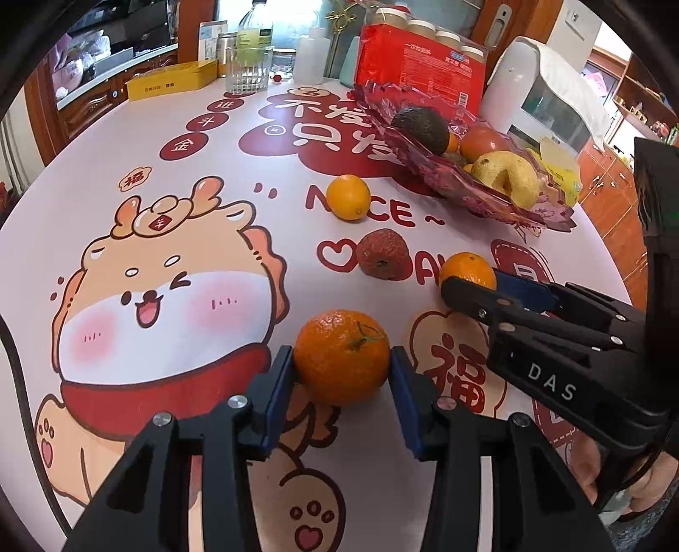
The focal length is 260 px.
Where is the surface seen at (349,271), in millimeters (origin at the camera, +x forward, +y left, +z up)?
(169, -7, 10)

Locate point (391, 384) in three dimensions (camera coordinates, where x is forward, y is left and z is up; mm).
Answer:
(106, -23, -42)

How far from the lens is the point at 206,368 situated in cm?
11.9

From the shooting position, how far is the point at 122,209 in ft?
0.52

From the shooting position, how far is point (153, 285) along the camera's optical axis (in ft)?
0.44

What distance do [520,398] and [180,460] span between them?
0.664 feet

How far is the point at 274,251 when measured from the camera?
0.544 ft

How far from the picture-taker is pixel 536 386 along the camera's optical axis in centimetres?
6.4

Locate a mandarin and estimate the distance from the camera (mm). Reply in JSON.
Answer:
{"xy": [342, 356], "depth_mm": 99}

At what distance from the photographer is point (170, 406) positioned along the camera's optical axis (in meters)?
0.10

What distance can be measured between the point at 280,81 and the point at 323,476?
0.57 metres

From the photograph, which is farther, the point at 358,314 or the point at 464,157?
the point at 464,157

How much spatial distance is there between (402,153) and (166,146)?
24.9cm

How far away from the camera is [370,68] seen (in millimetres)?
314

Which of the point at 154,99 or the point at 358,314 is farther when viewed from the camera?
the point at 154,99

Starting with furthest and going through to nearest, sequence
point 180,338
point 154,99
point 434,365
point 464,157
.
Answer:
point 154,99
point 464,157
point 434,365
point 180,338

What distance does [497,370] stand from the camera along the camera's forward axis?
8.0 centimetres

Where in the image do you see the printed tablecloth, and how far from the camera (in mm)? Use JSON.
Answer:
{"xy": [178, 140], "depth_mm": 220}

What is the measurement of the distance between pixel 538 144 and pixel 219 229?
597mm
